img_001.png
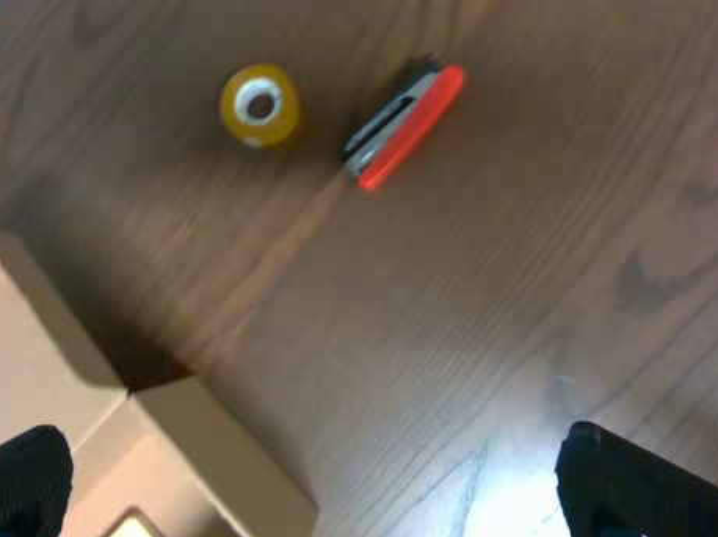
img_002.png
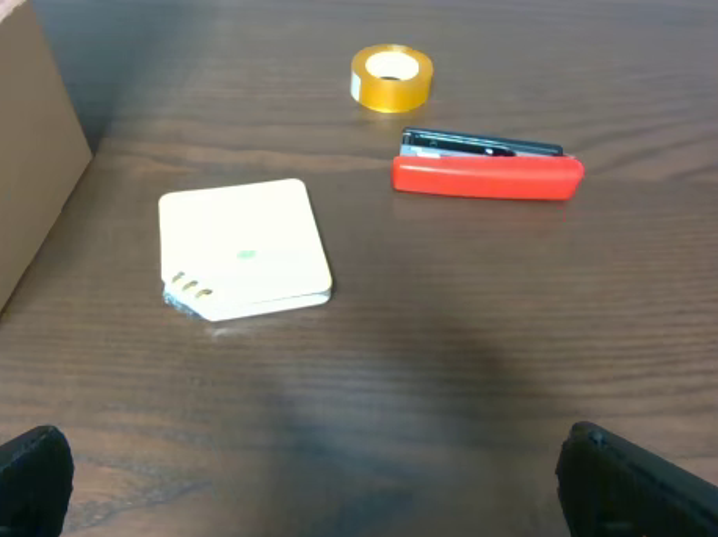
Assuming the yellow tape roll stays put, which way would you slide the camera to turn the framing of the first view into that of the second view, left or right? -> Left
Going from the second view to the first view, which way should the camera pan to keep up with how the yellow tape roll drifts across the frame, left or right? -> Left
